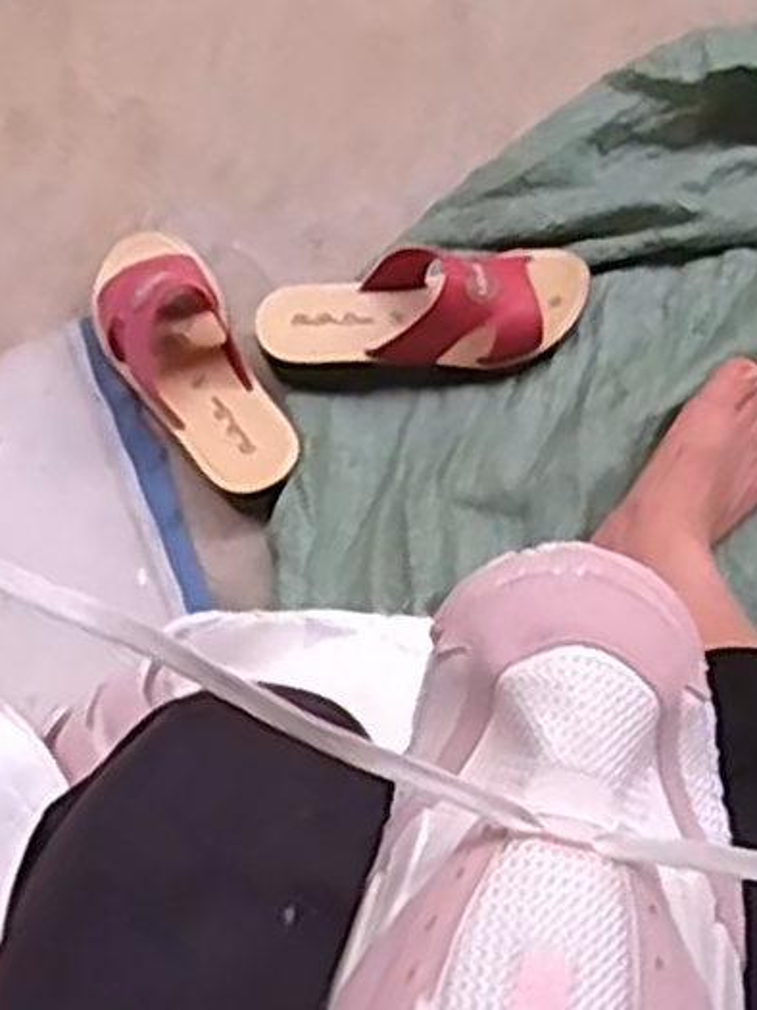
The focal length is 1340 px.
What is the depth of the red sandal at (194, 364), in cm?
89.8
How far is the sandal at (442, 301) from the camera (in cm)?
91.5
